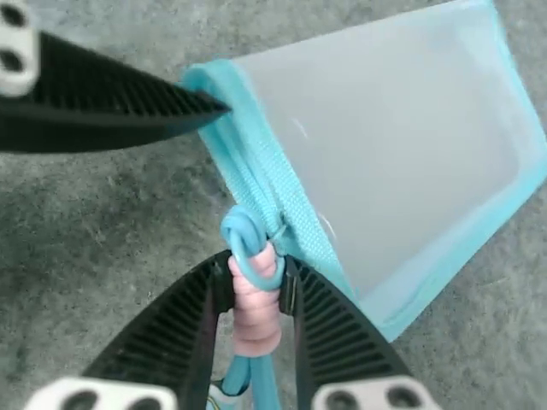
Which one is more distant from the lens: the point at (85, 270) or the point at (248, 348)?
point at (85, 270)
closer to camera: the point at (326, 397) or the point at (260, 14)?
point at (326, 397)
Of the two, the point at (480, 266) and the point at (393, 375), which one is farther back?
point at (480, 266)
